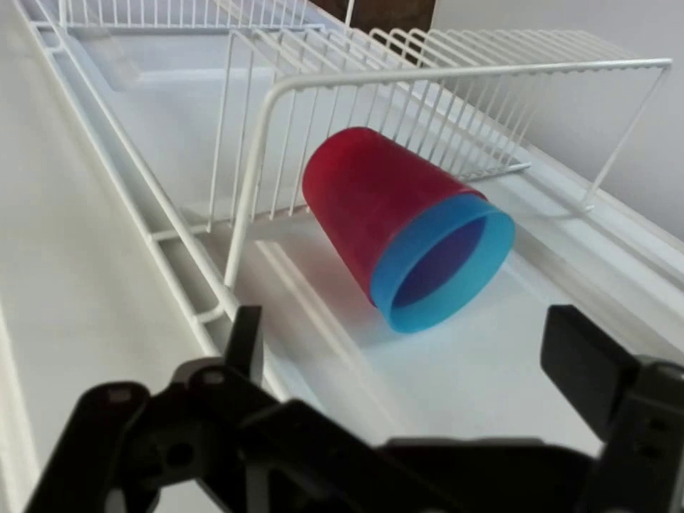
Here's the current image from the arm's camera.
Can you see a pink cup?
yes
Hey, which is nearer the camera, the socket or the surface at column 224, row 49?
no socket in this image
